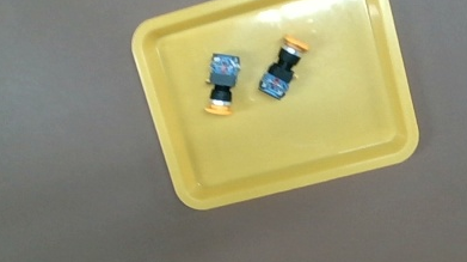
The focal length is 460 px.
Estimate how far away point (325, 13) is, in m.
0.607
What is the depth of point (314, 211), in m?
0.648
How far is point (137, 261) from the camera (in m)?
0.679
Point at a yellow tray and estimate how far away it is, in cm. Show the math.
Location: (344, 121)
Opposite edges: (154, 124), (400, 54)
Size in pixels = sqrt((400 - 154)**2 + (124 - 54)**2) = 256 px
Real size ~ 33.5 cm
Distance from the camera = focal length * real size / size in pixels = 460 * 33.5 / 256 = 60.2 cm
